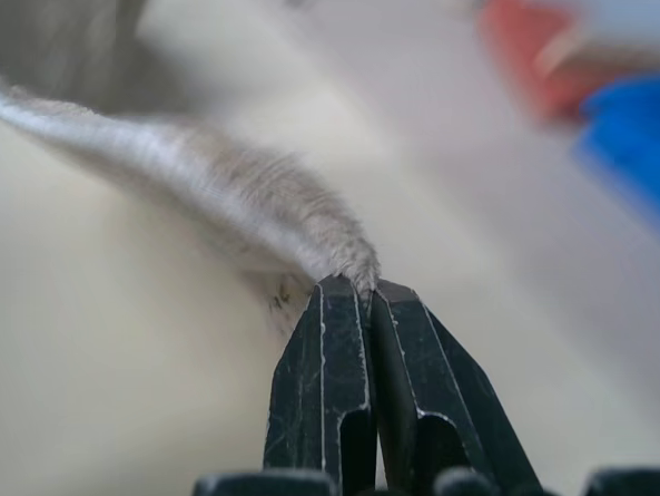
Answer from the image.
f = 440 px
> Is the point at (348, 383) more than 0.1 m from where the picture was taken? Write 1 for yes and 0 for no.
0
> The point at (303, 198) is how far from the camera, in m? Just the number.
0.102
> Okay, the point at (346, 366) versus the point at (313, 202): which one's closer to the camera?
point at (346, 366)
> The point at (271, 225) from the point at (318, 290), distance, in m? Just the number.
0.029
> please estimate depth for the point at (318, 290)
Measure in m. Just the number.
0.080
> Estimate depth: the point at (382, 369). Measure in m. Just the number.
0.071
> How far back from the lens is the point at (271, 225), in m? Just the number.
0.103
